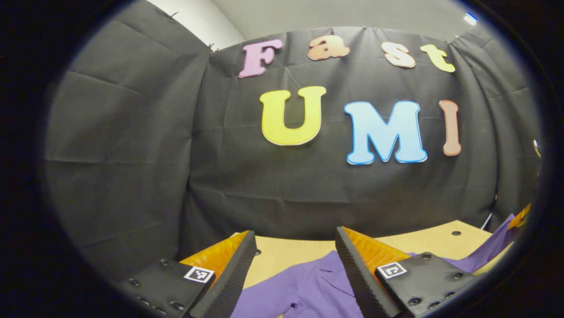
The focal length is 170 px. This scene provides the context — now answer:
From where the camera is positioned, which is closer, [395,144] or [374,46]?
[395,144]

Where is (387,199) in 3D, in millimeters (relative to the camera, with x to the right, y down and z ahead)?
(477, 213, 630)

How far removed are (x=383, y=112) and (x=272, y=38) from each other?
1.184 m

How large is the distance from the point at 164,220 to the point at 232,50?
1657 millimetres

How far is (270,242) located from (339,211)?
349 mm

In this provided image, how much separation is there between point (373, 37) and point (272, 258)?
160.8cm

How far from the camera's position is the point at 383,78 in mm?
711

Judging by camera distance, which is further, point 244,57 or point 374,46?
point 244,57

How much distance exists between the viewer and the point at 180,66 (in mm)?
947

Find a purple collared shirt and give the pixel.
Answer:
(319,293)

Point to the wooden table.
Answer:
(429, 241)

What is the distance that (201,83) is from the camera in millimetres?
1221

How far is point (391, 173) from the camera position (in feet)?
2.093

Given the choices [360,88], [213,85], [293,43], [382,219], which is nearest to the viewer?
[382,219]

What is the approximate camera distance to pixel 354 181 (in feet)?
2.281

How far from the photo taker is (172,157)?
949 millimetres

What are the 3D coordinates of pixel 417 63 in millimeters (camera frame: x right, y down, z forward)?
(848, -689, 622)

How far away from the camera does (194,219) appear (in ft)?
3.325

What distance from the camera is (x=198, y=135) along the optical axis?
1.107 meters
